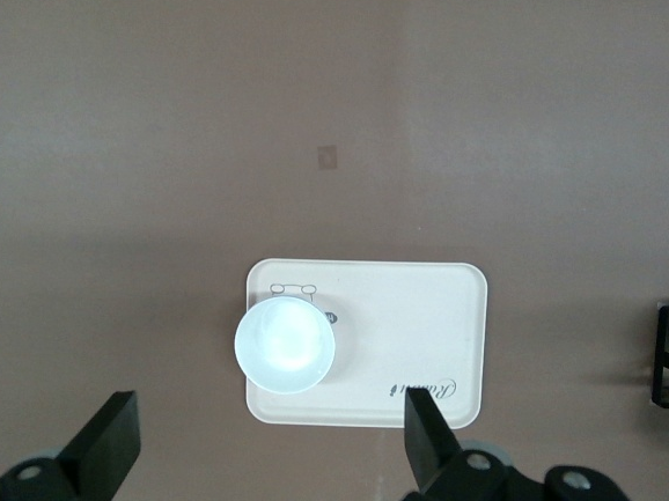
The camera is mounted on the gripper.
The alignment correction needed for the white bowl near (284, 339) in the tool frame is 1.3 cm left and 11.4 cm down.
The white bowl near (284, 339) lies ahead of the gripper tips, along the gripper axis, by 39.8 cm.
